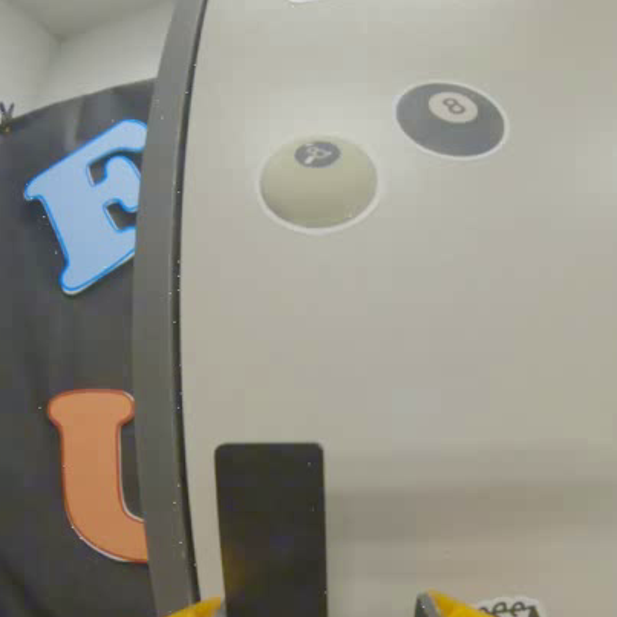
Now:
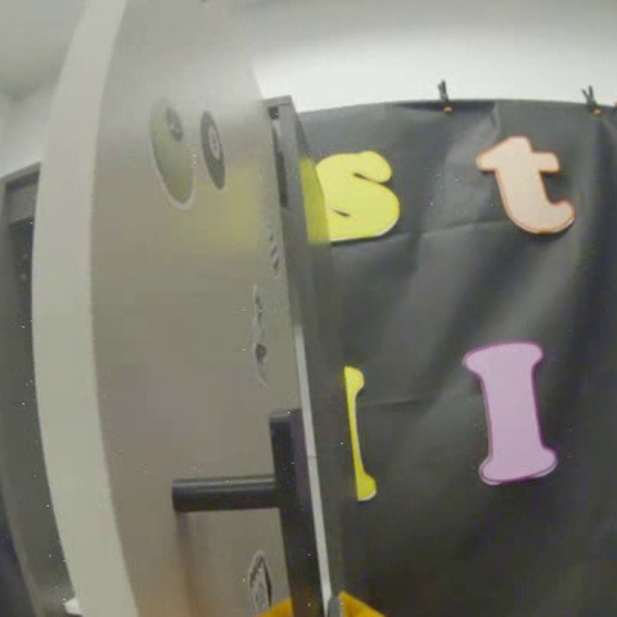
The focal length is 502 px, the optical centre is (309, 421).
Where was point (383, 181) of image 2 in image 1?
hidden
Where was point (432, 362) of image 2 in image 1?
hidden
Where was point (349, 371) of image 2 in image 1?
hidden
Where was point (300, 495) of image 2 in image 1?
moved
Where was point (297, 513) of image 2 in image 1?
moved
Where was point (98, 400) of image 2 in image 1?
moved
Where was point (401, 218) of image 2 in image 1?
hidden
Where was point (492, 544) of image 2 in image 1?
hidden
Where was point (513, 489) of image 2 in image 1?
out of view
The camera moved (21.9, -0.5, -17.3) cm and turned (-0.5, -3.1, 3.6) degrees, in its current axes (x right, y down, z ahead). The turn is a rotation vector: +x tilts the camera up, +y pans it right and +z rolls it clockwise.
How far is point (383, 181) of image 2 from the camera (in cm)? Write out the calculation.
In image 1: hidden, so can't triangulate
Depth by eye: about 94.5 cm
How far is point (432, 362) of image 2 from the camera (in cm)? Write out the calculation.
In image 1: hidden, so can't triangulate
Depth by eye: about 95.5 cm
